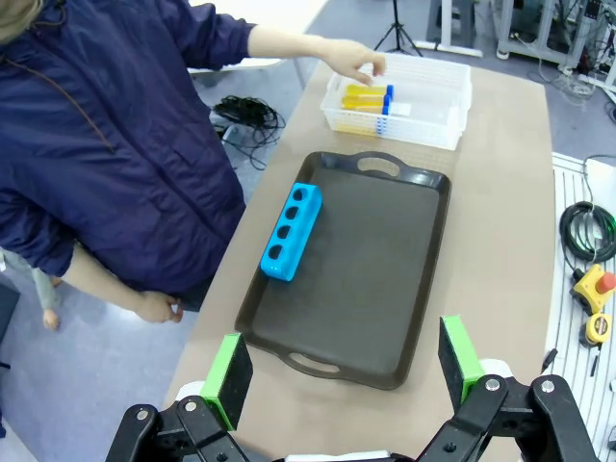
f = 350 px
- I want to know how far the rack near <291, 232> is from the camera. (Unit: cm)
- About 57.6 centimetres
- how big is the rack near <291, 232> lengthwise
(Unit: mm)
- About 175 millimetres
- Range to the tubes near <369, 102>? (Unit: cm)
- About 71.9 centimetres
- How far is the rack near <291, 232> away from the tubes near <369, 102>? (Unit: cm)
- About 35.8 centimetres
